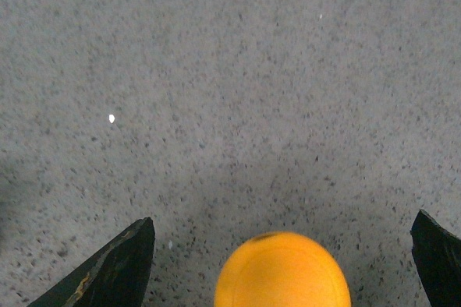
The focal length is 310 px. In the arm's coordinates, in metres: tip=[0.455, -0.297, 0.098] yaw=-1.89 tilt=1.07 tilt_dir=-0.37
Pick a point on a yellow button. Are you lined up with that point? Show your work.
Yellow button: at (282, 287)
Where the gripper would land if lowered vertically: (253, 267)
Offset right in the picture ≈ -0.001 m
Offset up in the picture ≈ -0.022 m
Picture right, in the arm's axes = (cos(yaw), sin(yaw)) = (cos(-1.89), sin(-1.89)) = (-0.314, -0.949)
Picture up, in the arm's axes = (-sin(yaw), cos(yaw)) = (0.949, -0.314)
Move = offset right · picture right + offset up · picture up = -0.001 · (-0.314, -0.949) + (-0.022) · (0.949, -0.314) = (-0.021, 0.008) m
Goal = tip + move = (0.455, -0.297) + (-0.021, 0.008) = (0.434, -0.289) m
Distance to move = √((-0.021)² + 0.008²) = 0.022 m
Lined up (within 0.02 m)? 0.022 ≥ 0.02, so no
